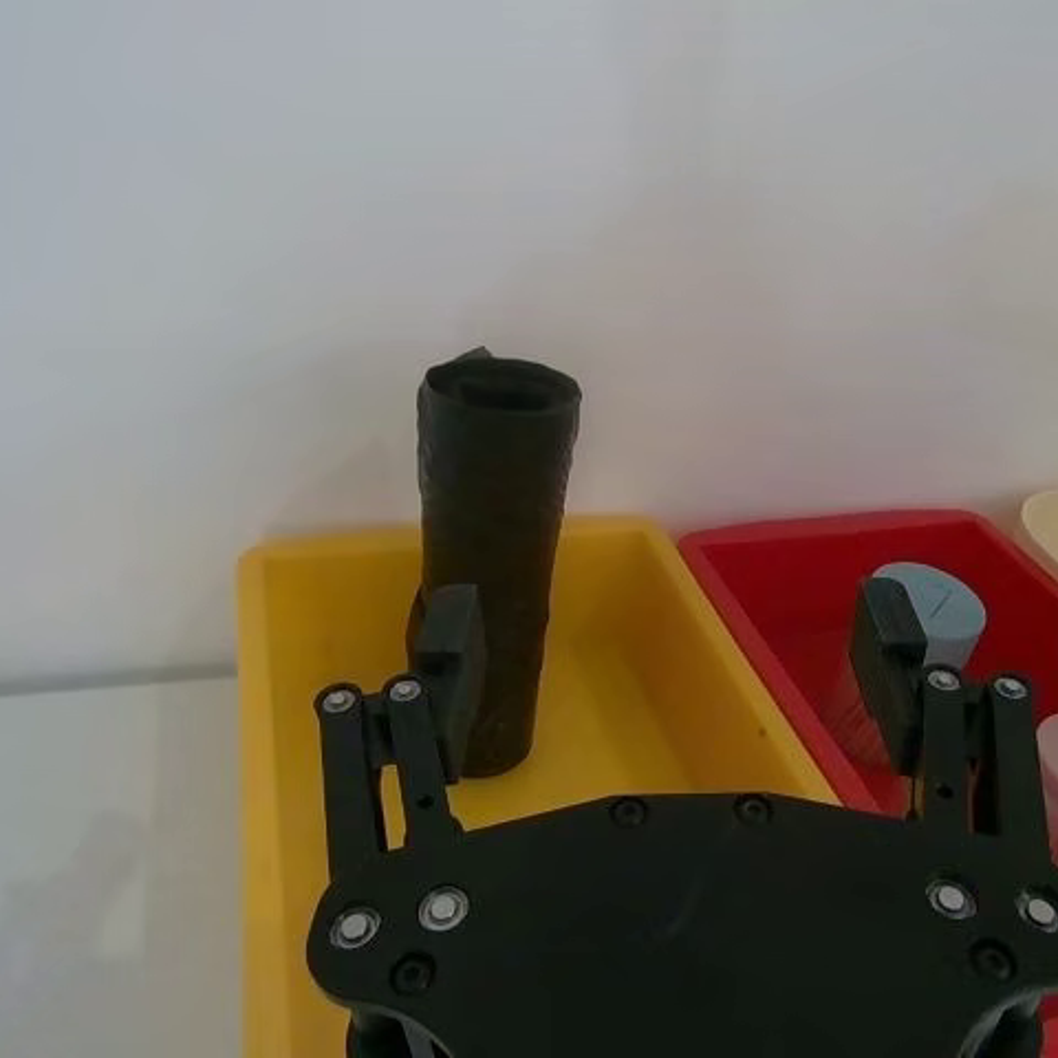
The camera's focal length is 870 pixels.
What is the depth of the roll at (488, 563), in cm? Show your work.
Actual span ≈ 4.7 cm
Edges: (421, 558), (551, 569)
Span in the image = √((551 - 421)² + (569 - 558)²) = 130 px
Depth = focal length · actual span / span in the image = 870 · 4.7 / 130 = 31.5 cm
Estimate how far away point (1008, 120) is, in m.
0.358
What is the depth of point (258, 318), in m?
0.325
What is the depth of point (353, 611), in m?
0.391
